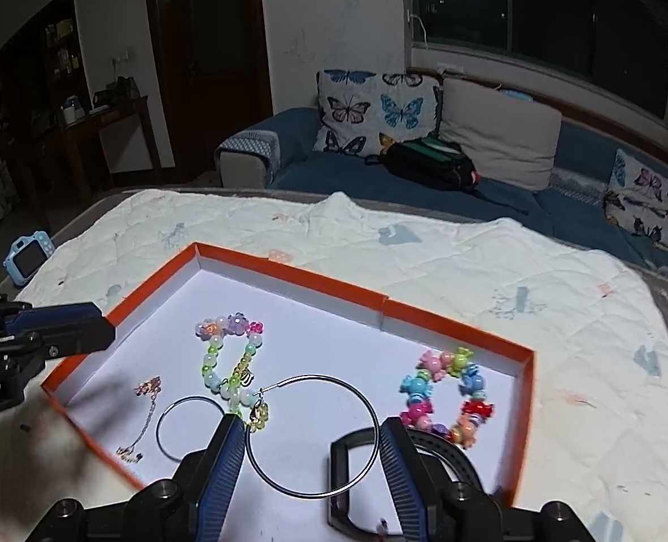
Q: How far is the spot at 517,541 from where the picture was taken? Give it in meters. Tell me briefly.
A: The depth is 0.05 m.
Q: How far is the spot at 150,70 from where the picture was taken? Give it in meters. Tell me briefly.
A: The depth is 1.94 m.
Q: How far is the spot at 386,409 from where the picture was taken? Give it in meters. Tell me briefly.
A: The depth is 0.20 m.
